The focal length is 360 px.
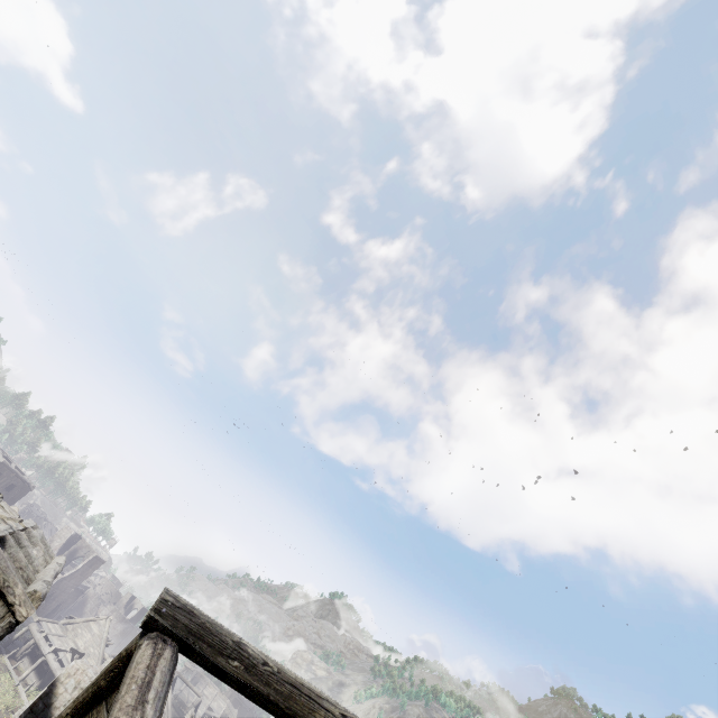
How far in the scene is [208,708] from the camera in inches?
2354

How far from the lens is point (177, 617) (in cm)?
423

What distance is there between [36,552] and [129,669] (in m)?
15.2

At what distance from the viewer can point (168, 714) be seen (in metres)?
39.5

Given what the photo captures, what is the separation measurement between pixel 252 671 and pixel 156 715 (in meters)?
1.29

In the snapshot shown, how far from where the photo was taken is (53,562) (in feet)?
47.8

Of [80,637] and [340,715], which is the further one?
[80,637]

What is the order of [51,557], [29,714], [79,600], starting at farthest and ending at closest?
[79,600] > [51,557] > [29,714]

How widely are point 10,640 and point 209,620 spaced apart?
1861 inches

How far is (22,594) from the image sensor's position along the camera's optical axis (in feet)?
31.4

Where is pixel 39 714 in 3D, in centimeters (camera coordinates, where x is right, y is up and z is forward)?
(-1231, -1369, 1384)

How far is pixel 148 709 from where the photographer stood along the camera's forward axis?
3.27 meters

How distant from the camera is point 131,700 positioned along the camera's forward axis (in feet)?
10.7

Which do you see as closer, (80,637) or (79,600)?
(80,637)

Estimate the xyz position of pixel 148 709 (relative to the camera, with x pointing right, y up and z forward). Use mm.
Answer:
(-1916, -3193, 3270)

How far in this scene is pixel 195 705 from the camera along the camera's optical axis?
156 ft

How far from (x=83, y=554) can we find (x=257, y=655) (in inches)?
2790

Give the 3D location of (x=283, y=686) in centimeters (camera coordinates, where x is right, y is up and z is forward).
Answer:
(-93, -402, 441)

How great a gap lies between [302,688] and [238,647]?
39.0 inches

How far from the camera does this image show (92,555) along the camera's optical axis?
173 ft

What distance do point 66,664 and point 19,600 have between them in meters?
34.0

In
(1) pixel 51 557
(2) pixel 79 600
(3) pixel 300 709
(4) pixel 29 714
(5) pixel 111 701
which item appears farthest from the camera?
(2) pixel 79 600
